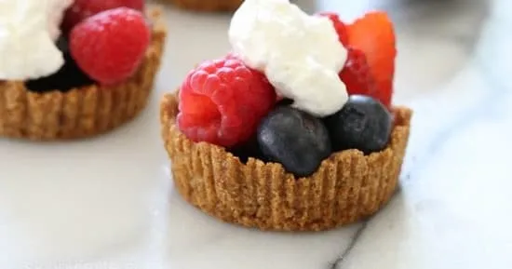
Width of the blueberry located at (294,140) please.
=> 1.8 centimetres
Measure the width of the raspberry located at (223,102) from the image.
=> 2.2 centimetres
what is distance between the blueberry located at (294,140) and the raspberry located at (223,102)
=> 2.0 centimetres
